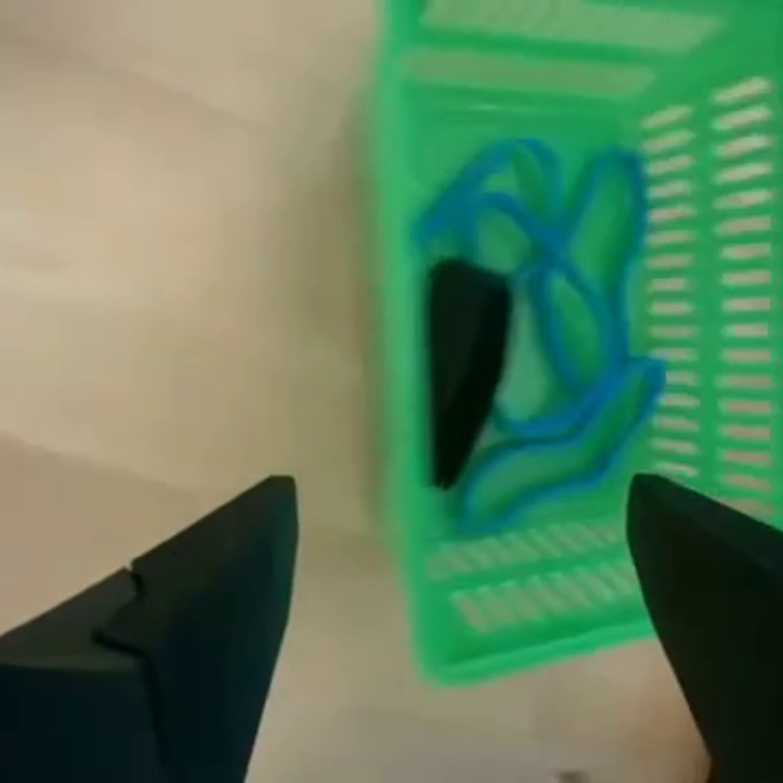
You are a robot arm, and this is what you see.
**For alignment with the green basket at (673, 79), what lateral step should the arm take?
Options: 2.5 inches to the left | 2.5 inches to the right**
2.5 inches to the right

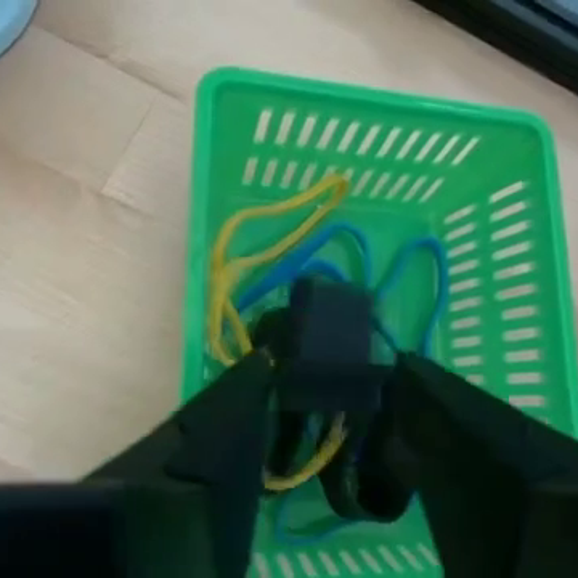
**For alignment with the green basket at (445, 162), what lateral step should the arm take?
Options: 1.8 inches to the left | 1.8 inches to the right**
1.8 inches to the right

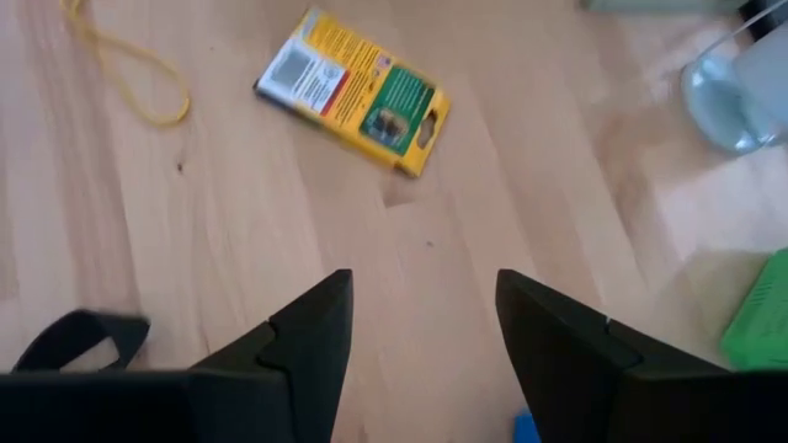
**For alignment with the green basket at (754, 345), what lateral step should the arm take?
Options: 9.7 inches to the right | 9.7 inches to the left**
9.7 inches to the right

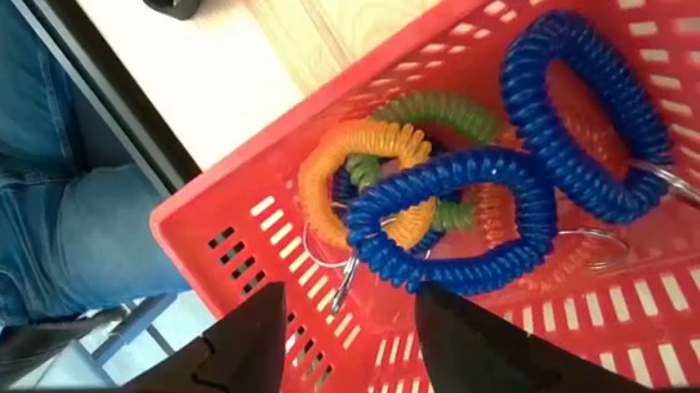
**For alignment with the red basket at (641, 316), what lateral step should the arm take?
Options: 3.4 inches to the right | 3.4 inches to the left**
3.4 inches to the right

